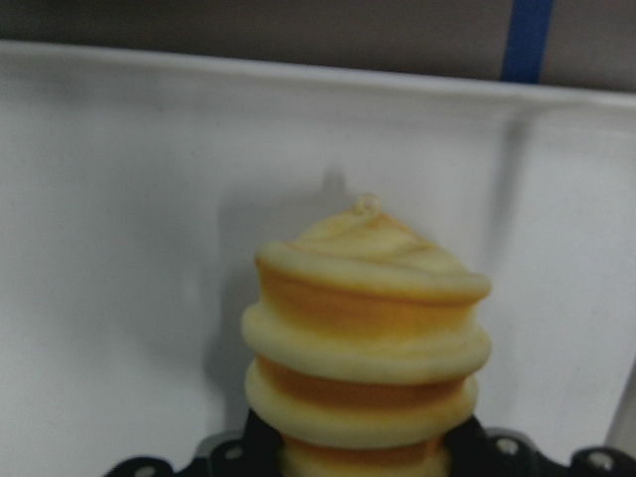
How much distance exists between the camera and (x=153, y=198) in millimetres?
131

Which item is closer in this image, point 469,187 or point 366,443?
point 366,443

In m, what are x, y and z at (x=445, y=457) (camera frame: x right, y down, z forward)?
(0.032, 0.055, 0.117)

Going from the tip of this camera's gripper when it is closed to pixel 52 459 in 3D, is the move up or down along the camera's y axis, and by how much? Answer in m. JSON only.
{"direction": "down", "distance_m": 0.021}

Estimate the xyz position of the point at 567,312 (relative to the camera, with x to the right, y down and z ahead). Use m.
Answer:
(0.074, 0.022, 0.137)

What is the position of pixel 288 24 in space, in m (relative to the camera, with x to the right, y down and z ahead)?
(-0.008, -0.055, 0.118)

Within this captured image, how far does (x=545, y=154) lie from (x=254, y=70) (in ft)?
0.26

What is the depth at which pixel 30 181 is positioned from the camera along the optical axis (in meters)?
0.13

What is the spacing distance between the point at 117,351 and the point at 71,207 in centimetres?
4.8

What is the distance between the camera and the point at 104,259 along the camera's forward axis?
138 millimetres

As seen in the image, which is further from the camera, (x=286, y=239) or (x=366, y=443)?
(x=286, y=239)

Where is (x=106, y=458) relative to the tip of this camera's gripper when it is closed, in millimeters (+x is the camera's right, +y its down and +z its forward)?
(-88, 20, 3)

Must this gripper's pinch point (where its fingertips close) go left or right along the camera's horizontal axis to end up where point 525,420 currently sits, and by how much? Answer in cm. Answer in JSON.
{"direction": "right", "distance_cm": 5.5}

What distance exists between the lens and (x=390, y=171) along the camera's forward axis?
12.6cm

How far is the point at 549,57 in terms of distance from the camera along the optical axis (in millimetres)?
118

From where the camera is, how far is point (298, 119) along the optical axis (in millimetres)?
122

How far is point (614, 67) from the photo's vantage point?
11.8 cm

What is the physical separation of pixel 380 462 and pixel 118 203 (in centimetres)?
9.8

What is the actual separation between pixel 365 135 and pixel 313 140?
0.045 ft

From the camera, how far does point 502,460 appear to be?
0.345 ft

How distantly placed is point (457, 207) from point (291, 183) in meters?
0.05

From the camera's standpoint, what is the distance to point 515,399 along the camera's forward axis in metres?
0.15

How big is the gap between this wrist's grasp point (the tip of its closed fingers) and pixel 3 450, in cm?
12.7
